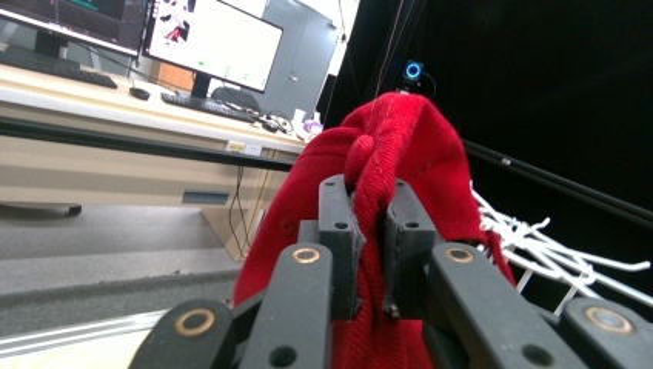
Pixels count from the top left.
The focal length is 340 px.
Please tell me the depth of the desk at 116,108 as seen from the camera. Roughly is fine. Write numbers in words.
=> one hundred seventeen centimetres
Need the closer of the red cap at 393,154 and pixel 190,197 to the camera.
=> the red cap at 393,154
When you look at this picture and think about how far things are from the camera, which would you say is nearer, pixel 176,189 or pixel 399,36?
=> pixel 399,36
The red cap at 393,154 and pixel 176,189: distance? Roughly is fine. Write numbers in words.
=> one hundred fifty-three centimetres
